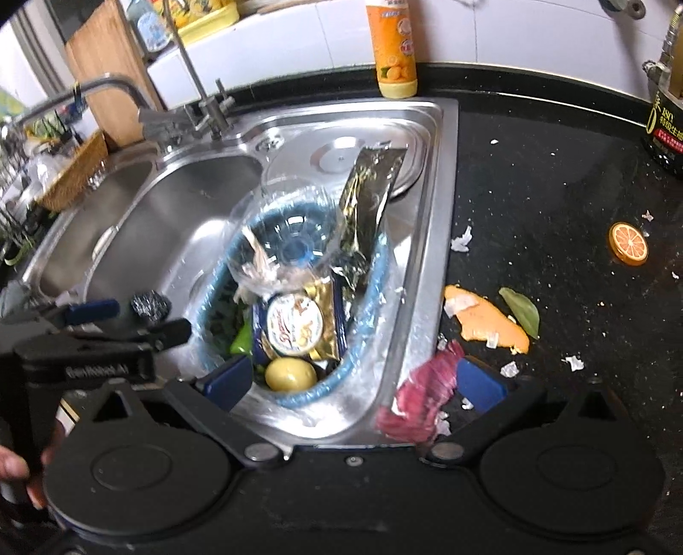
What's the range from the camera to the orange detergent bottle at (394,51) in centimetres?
31.8 cm

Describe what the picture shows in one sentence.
A gripper is held over a kitchen counter with scattered scraps beside a metal sink, where a blue-lined container holds wrappers and other waste.

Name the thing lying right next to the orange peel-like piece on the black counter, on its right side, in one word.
Leaf

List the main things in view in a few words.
Sink, faucet, orange bottle, wrappers, plastic container, leaf, peel, scraps, gripper

